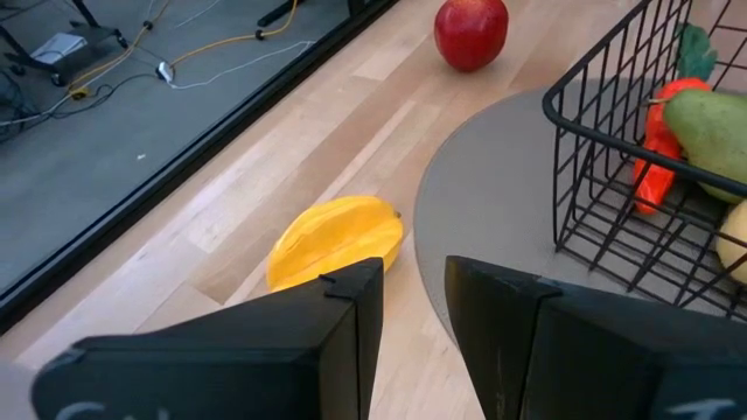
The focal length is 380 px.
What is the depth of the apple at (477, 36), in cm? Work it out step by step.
Actual span ≈ 7.6 cm
Opposite edges: (434, 36), (505, 36)
Apparent span = 505 - 434 = 71 px
Depth = focal length * actual span / apparent span = 380 * 7.6 / 71 = 40.7 cm
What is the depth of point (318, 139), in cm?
42.1
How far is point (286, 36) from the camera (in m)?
2.607
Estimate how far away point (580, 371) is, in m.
0.051
